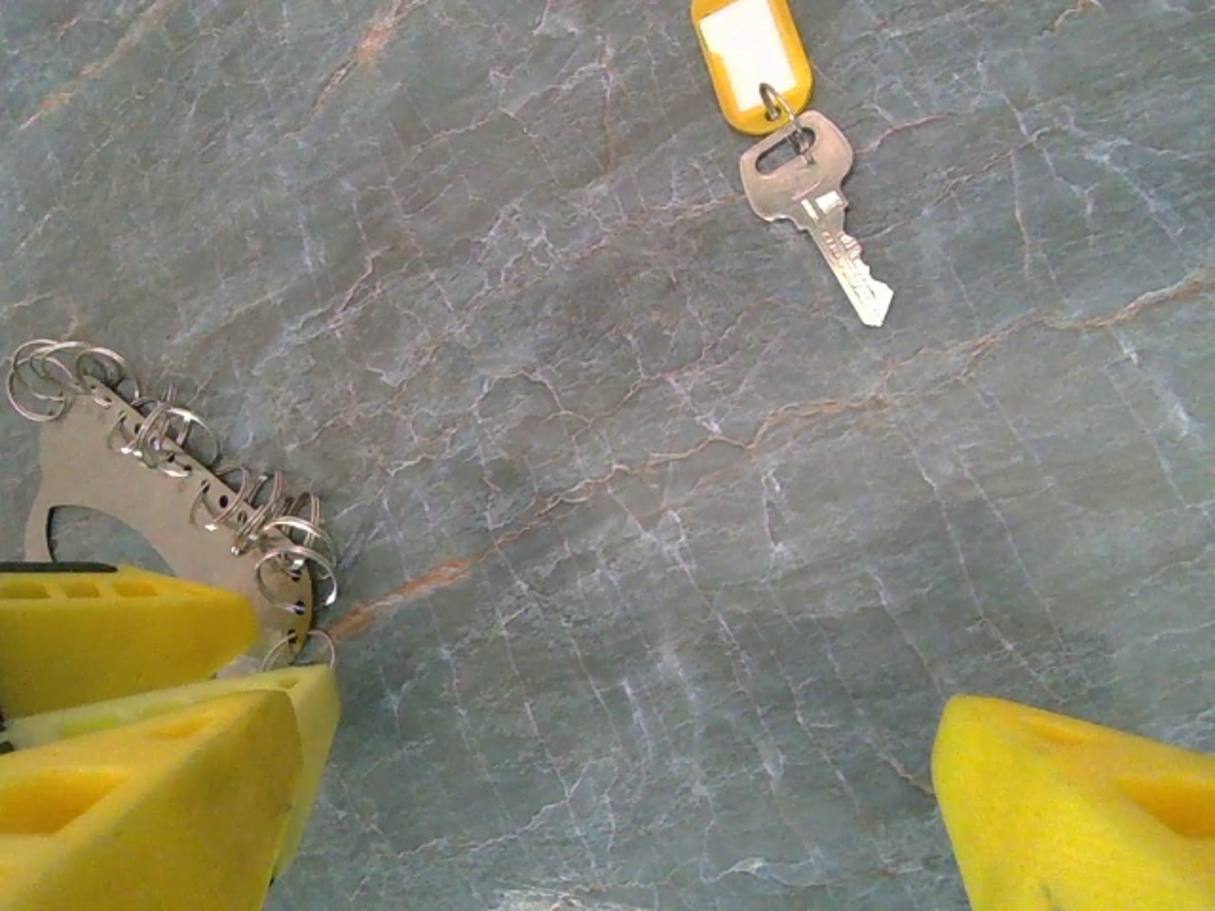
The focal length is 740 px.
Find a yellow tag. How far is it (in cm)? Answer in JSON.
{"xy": [752, 48], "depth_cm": 17.6}
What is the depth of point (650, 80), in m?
0.190
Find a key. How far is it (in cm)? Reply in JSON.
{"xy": [800, 190], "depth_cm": 16.9}
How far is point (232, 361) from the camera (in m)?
0.238
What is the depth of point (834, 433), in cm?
16.1
